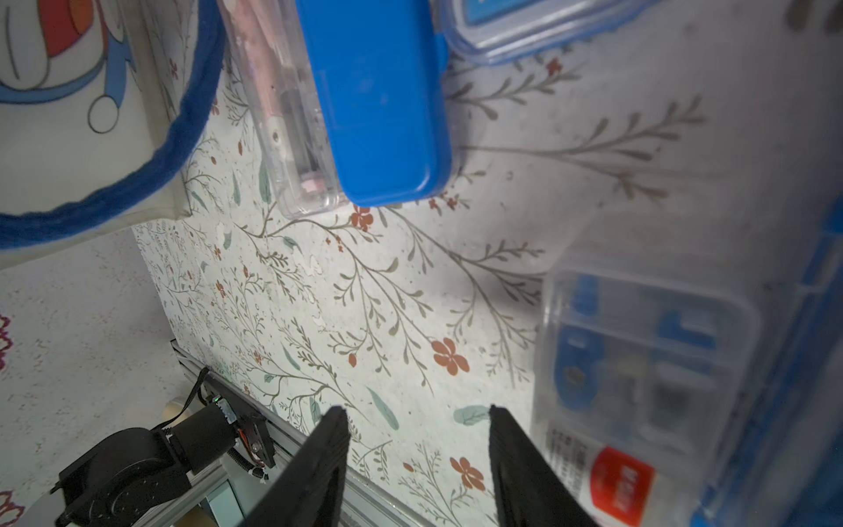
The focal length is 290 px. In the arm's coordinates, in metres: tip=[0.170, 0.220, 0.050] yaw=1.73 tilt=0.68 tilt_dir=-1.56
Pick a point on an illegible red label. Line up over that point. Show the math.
Illegible red label: at (621, 476)
Going straight down, the gripper lands at: (479, 359)
Gap right in the image ≈ 0.053 m
Gap up in the image ≈ -0.003 m
Image right, in the arm's axes = (cos(yaw), sin(yaw)) = (cos(1.73), sin(1.73)) = (-0.159, 0.987)
Image up, in the arm's axes = (-sin(yaw), cos(yaw)) = (-0.987, -0.159)
Move = gap right × image right + gap up × image up = 0.053 × (-0.159, 0.987) + (-0.003) × (-0.987, -0.159) = (-0.005, 0.053) m
New position = tip + move = (0.170, 0.220) + (-0.005, 0.053) = (0.165, 0.273) m
Length of the move = √((-0.005)² + 0.053²) = 0.053 m
Lined up already (within 0.02 m)? 0.053 ≥ 0.02, so no
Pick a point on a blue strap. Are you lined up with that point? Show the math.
Blue strap: at (115, 203)
Going straight down, the gripper lands at: (479, 359)
Gap right in the image ≈ -0.155 m
Gap up in the image ≈ 0.053 m
Image right, in the arm's axes = (cos(yaw), sin(yaw)) = (cos(1.73), sin(1.73)) = (-0.159, 0.987)
Image up, in the arm's axes = (-sin(yaw), cos(yaw)) = (-0.987, -0.159)
Move = gap right × image right + gap up × image up = -0.155 × (-0.159, 0.987) + 0.053 × (-0.987, -0.159) = (-0.028, -0.161) m
New position = tip + move = (0.170, 0.220) + (-0.028, -0.161) = (0.142, 0.059) m
Length of the move = √((-0.028)² + (-0.161)²) = 0.163 m
Lined up (within 0.02 m)? 0.163 ≥ 0.02, so no
